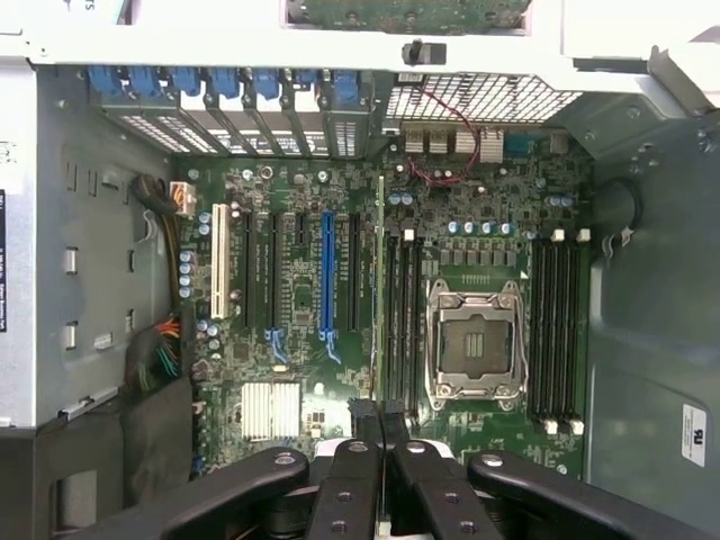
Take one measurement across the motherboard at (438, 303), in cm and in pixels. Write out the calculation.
Physical size ~ 31.5 cm
Endpoints: (185, 301), (586, 305)
Size in pixels = sqrt((586 - 185)**2 + (305 - 301)**2) = 401 px
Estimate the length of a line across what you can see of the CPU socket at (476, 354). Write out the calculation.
Physical size ~ 8.3 cm
Endpoints: (476, 293), (476, 398)
Size in pixels = 398 - 293 = 105 px
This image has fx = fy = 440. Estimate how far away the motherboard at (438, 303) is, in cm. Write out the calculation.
Distance = focal length * physical size / size in pixels = 440 * 31.5 / 401 = 34.6 cm
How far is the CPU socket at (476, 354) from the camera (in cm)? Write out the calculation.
Distance = focal length * physical size / size in pixels = 440 * 8.3 / 105 = 34.8 cm
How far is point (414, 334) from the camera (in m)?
0.346
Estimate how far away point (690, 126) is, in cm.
22.1
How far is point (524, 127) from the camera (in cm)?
31.6
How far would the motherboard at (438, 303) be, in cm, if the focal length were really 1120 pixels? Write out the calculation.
Distance = focal length * physical size / size in pixels = 1120 * 31.5 / 401 = 88.0 cm
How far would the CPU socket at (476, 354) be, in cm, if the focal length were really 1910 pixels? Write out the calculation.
Distance = focal length * physical size / size in pixels = 1910 * 8.3 / 105 = 151.0 cm
